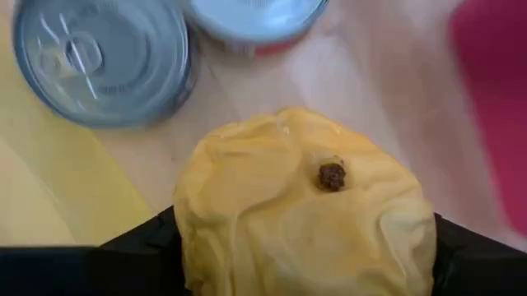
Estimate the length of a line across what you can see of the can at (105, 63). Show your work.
Actual size ≈ 8.4 cm
Edge pixels: (18, 63), (193, 63)
Apparent size = 193 − 18 = 175 px
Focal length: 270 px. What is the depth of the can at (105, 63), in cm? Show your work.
Depth = focal length × actual size ÷ apparent size = 270 × 8.4 ÷ 175 = 13.0 cm
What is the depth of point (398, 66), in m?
0.169
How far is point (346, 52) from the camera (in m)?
0.167
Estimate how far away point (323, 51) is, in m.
0.167
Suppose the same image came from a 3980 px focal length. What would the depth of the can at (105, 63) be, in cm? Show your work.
Depth = focal length × actual size ÷ apparent size = 3980 × 8.4 ÷ 175 = 191.0 cm
